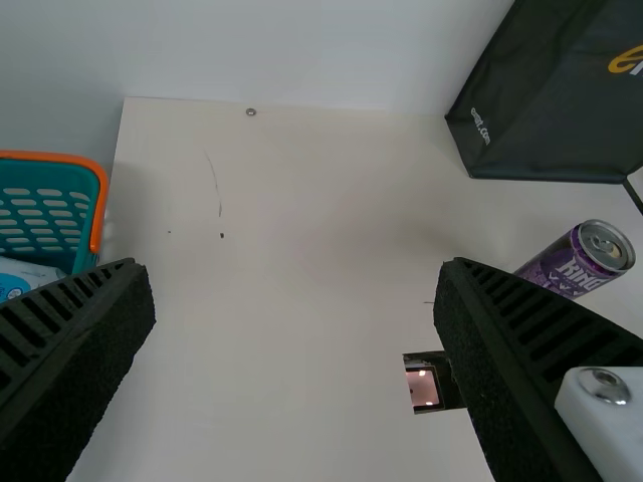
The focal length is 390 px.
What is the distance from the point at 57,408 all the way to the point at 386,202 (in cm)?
47.2

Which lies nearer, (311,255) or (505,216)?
(311,255)

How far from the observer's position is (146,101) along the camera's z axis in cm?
52.9

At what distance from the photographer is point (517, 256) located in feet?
1.688

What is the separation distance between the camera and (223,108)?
0.549m

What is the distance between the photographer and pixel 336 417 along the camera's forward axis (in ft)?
1.221

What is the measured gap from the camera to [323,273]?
447 mm

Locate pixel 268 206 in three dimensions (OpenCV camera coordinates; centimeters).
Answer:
(-6.4, -3.5, 48.0)

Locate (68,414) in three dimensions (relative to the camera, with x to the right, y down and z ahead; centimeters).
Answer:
(-4.9, 3.5, 7.6)

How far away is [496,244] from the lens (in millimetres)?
518

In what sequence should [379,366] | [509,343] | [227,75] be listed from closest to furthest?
1. [509,343]
2. [379,366]
3. [227,75]

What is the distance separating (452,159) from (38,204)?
0.550 meters

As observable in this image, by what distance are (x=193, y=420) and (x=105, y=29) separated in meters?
0.439

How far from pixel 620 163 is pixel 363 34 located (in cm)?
44.2

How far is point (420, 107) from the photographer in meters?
0.615

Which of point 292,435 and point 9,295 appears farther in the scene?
point 9,295

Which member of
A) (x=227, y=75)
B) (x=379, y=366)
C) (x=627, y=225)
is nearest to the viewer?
(x=379, y=366)

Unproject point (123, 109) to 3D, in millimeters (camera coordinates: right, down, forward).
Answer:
(-264, -166, 517)

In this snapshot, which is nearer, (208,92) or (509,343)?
(509,343)

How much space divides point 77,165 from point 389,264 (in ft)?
1.179

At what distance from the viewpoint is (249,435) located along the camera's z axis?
0.351m

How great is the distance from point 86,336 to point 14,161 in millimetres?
431

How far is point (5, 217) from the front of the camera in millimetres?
464
